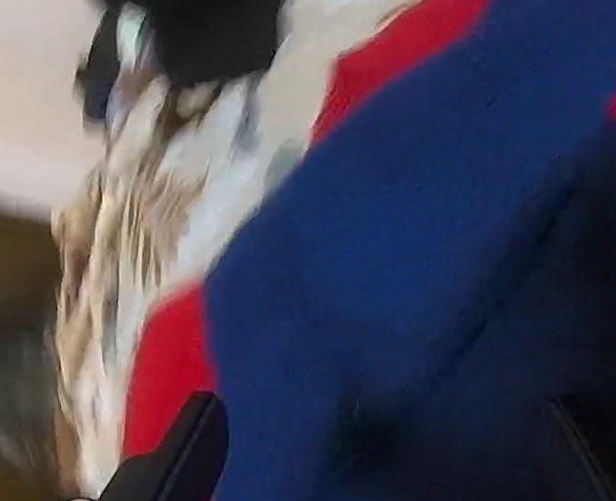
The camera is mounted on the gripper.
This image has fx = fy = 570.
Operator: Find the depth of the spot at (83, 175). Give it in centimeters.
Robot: approximately 128.7 cm
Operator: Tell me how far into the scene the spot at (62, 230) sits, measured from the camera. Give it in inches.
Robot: approximately 28.8 in
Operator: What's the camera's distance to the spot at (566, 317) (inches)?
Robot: approximately 4.6 in
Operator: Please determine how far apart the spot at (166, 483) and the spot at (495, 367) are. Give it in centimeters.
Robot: approximately 8.1 cm
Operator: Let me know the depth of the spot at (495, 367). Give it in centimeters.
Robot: approximately 13.0 cm
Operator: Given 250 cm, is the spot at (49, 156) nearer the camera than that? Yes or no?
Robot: yes
